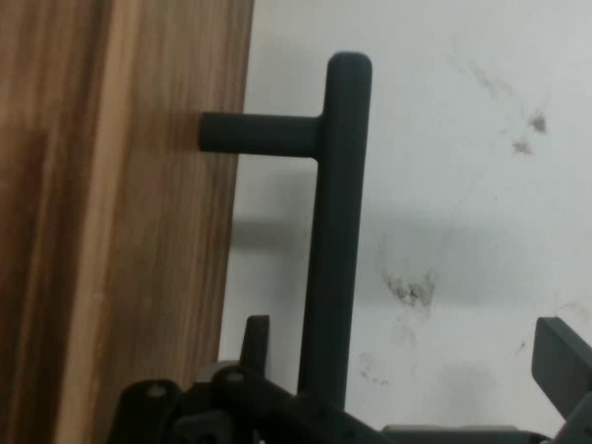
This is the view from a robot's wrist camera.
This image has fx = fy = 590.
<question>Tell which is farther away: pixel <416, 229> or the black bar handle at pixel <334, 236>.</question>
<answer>pixel <416, 229></answer>
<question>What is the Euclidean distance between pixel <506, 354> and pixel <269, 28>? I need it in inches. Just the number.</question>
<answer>6.9</answer>
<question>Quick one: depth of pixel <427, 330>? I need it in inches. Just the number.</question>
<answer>9.6</answer>
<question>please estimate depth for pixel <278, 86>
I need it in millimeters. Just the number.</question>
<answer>270</answer>
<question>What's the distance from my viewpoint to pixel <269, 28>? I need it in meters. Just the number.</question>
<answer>0.275</answer>
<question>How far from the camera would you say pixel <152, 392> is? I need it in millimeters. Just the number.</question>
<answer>120</answer>
